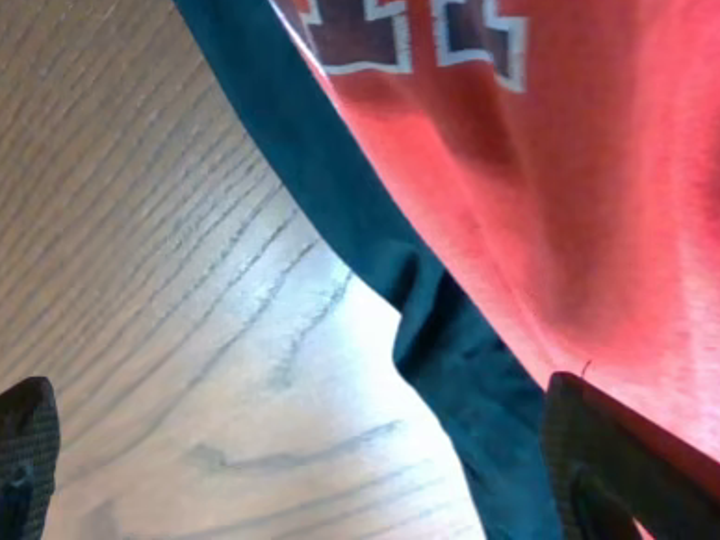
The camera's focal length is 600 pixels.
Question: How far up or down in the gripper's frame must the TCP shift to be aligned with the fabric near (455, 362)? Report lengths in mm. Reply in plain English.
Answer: You'd move 27 millimetres down.

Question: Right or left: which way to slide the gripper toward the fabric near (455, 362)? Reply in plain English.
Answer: Should be right.

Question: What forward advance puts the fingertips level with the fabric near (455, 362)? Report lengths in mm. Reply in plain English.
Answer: Looks like 48 millimetres.

